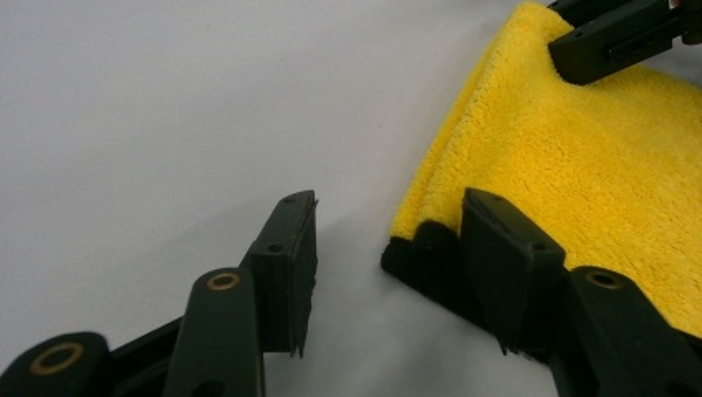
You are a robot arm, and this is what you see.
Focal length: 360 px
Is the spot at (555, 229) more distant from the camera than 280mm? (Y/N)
N
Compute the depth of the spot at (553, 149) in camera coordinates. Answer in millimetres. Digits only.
138
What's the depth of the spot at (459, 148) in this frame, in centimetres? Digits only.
12.1
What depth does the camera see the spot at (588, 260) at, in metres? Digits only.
0.106
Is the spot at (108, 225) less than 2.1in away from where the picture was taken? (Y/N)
N
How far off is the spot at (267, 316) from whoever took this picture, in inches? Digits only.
2.8
